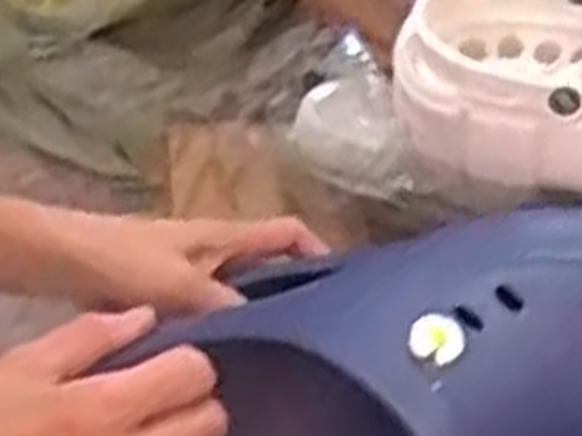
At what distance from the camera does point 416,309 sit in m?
0.562

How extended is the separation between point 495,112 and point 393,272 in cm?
14.2

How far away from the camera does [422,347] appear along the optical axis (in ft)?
1.805

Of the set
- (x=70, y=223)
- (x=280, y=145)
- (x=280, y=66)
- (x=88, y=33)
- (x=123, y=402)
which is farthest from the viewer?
(x=88, y=33)

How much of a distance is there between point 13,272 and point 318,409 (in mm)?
182

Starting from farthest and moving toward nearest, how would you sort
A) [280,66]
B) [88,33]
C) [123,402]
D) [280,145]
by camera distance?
[88,33]
[280,66]
[280,145]
[123,402]

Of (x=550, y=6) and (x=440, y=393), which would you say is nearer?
(x=440, y=393)

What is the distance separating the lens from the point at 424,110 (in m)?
0.716

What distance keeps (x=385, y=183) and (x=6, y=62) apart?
116.5cm

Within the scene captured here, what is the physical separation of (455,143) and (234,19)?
3.740ft

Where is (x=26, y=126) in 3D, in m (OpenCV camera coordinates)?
(-0.348, -0.120, 1.920)

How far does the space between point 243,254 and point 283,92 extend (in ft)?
0.760

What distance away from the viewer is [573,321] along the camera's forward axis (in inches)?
22.49

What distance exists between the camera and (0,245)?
0.706m

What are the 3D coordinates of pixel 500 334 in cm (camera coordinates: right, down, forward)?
(8.3, 4.6, 56.8)

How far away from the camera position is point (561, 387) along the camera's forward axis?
1.849ft

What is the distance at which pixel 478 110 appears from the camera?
27.22 inches

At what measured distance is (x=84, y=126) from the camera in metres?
1.837

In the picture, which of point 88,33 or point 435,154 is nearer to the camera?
point 435,154

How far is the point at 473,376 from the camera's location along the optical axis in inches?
21.79

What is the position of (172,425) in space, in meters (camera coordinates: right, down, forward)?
(-0.045, 0.080, 0.552)

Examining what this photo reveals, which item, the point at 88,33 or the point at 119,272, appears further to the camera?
the point at 88,33

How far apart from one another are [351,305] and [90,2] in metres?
1.241
